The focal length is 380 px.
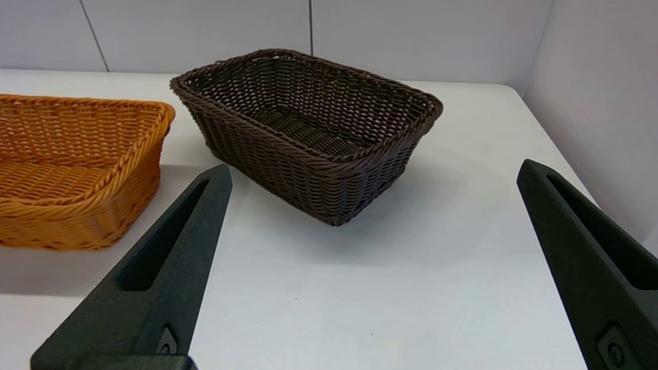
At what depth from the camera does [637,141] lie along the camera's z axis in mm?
414

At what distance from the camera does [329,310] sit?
1.034 ft

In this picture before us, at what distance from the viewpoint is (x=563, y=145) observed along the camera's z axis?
55.7cm

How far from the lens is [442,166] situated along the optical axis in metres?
0.478

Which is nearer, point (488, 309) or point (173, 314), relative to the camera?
point (173, 314)

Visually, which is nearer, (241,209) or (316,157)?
(316,157)

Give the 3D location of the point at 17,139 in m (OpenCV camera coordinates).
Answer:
(-0.379, -0.056, 0.464)

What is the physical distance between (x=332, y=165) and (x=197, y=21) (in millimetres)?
507

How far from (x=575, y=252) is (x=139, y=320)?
0.099m

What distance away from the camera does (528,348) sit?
0.930ft

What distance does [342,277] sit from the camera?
13.52 inches

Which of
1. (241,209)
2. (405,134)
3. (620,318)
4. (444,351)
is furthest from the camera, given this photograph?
(241,209)

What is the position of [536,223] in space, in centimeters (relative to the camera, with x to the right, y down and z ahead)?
(6.2, 1.1, 10.9)

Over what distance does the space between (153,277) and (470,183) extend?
420mm

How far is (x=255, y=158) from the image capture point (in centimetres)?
41.1

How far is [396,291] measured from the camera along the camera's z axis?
329mm

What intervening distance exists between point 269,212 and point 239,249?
5.9 centimetres

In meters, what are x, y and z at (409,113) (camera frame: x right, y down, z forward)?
(0.095, -0.085, 0.440)

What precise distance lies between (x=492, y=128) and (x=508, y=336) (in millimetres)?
346

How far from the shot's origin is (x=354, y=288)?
33.3 centimetres

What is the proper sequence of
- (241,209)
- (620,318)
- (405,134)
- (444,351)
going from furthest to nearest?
(241,209)
(405,134)
(444,351)
(620,318)

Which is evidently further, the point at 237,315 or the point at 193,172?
the point at 193,172

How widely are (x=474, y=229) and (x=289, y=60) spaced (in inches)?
13.56
